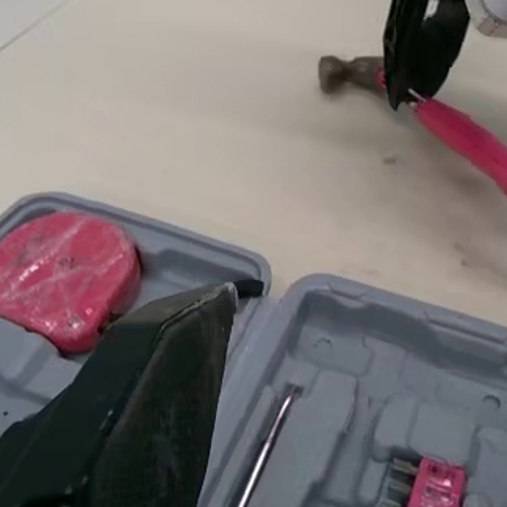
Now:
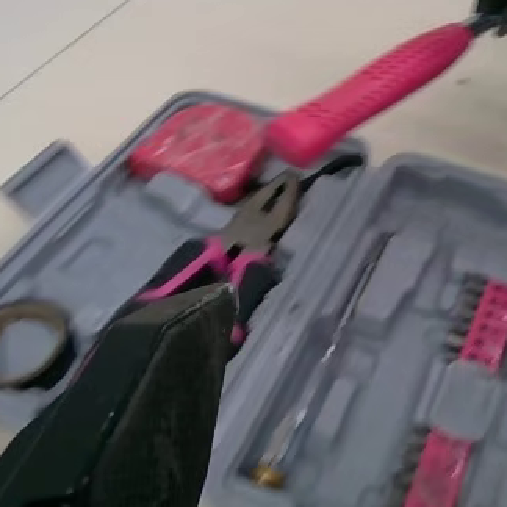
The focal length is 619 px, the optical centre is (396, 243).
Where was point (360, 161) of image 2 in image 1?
[258, 290]
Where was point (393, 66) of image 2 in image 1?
moved
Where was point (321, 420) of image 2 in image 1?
out of view
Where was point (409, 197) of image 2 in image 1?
[322, 329]
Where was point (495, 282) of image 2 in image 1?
[430, 462]
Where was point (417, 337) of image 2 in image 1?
out of view
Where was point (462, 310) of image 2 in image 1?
[388, 503]
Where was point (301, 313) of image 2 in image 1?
out of view
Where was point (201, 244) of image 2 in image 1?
hidden
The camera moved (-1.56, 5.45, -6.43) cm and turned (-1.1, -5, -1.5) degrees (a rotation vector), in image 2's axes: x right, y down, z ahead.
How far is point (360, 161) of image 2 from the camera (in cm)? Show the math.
Same point in image 1: (258, 290)
Lens distortion: small
Without the rotation = (258, 290) rotated by (1.1, 5, 1.5) degrees = (313, 275)
Shift in y = 275 − 161 = 114 px
Pixels from centre = 275 − 243 = 32 px
Depth = (focal length × move down − pixels from centre × move ahead) / shift = (619 × 5.45 − 32 × (-6.43)) / 114 = (3373.55 − (-205.76)) / 114 = 3579.31 / 114 = 31.4 cm
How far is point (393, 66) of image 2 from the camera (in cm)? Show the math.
Same point in image 1: it moved, so can't triangulate
Depth by eye ≈ 24.7 cm
